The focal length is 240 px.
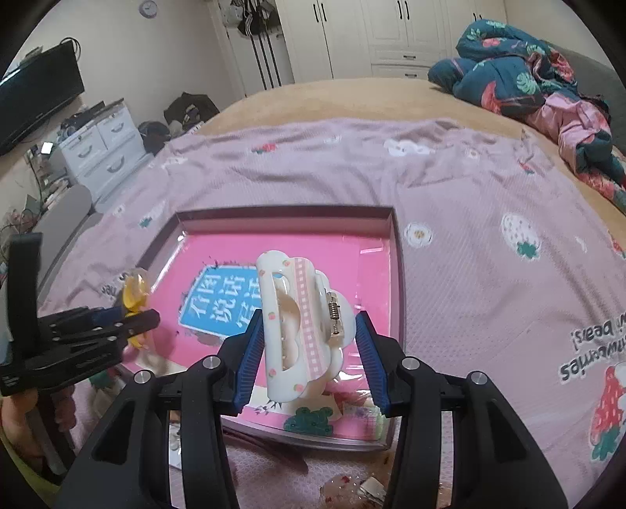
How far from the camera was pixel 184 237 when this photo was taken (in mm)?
327

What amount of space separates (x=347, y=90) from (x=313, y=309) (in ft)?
3.684

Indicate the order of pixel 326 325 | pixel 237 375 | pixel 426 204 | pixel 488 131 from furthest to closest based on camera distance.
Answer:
pixel 488 131, pixel 426 204, pixel 326 325, pixel 237 375

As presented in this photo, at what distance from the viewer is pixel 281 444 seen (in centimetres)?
12.6

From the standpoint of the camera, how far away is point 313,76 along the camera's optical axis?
1934mm

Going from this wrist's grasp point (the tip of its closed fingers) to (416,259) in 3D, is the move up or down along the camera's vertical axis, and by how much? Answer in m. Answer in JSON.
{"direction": "up", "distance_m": 0.034}

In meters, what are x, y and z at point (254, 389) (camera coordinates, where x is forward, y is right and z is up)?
(0.175, -0.047, -0.110)

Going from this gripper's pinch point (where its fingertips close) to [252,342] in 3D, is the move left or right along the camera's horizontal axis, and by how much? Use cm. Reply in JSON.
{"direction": "left", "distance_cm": 2.4}

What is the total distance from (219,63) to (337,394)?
3.449 metres

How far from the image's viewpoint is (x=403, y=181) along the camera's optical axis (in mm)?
315

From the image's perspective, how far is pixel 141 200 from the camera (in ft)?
1.417

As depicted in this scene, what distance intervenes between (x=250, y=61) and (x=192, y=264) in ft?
10.719

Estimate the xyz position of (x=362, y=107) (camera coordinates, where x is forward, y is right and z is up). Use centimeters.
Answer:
(65.8, 16.7, 48.7)

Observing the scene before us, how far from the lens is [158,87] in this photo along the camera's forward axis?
55.68 inches

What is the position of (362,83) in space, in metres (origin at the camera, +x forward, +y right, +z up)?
(1.007, 0.275, 0.918)

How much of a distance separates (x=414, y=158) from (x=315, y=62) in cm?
229.9

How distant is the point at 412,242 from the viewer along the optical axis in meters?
0.247

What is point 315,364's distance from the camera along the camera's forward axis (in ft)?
0.294

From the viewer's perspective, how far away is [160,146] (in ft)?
4.153

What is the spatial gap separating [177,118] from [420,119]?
1.973 metres

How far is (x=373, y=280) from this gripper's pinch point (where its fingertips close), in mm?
118

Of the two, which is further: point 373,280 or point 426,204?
point 426,204

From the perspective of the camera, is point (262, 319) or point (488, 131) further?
point (488, 131)

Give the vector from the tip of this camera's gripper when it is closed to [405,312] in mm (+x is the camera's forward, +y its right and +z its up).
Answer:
(34, 68, -4)

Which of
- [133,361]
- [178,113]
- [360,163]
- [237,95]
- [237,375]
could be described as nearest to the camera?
[237,375]

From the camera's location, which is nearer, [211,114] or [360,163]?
[360,163]

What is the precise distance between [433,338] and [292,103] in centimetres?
94.4
